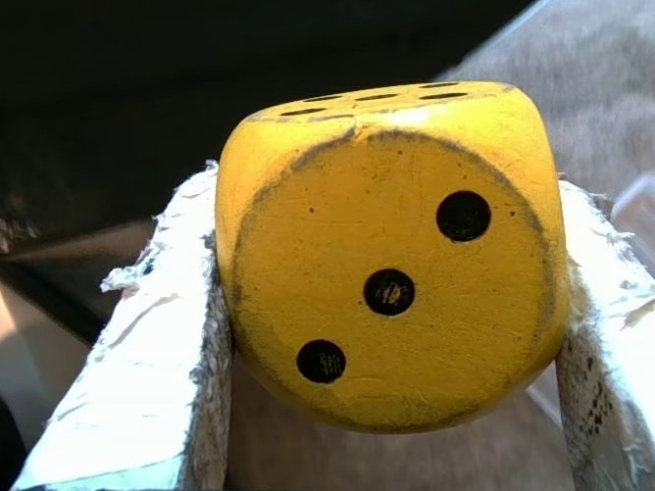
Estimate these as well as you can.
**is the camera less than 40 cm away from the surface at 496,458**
nope

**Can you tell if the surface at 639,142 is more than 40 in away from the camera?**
nope

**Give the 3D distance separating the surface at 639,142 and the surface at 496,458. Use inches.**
15.4 in

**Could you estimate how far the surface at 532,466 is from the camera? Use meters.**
0.704 m

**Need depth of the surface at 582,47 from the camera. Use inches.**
28.4 in

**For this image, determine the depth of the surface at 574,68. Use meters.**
0.719 m

